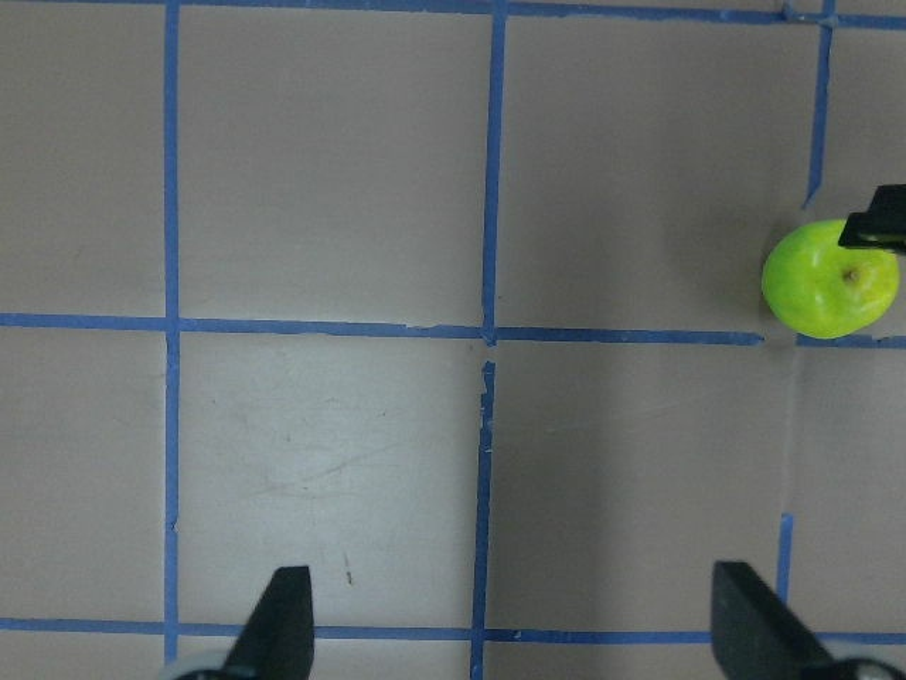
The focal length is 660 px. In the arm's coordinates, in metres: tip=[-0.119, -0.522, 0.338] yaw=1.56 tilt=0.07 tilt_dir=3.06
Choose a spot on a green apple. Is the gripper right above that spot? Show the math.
Green apple: pixel (826, 289)
Where the gripper would land: (474, 399)
Gap right in the image ~ 0.235 m
Gap up in the image ~ 0.077 m
Image right, in the arm's axes = (cos(yaw), sin(yaw)) = (cos(1.56), sin(1.56)) = (0.011, 1.000)
Image up, in the arm's axes = (-sin(yaw), cos(yaw)) = (-1.000, 0.011)
Move = gap right * image right + gap up * image up = 0.235 * (0.011, 1.000) + 0.077 * (-1.000, 0.011) = (-0.074, 0.236) m
Goal = tip + move = (-0.119, -0.522) + (-0.074, 0.236) = (-0.193, -0.286) m
Distance to move = sqrt((-0.074)**2 + 0.236**2) = 0.247 m
Lined up (within 0.02 m)? 0.247 >= 0.02, so no
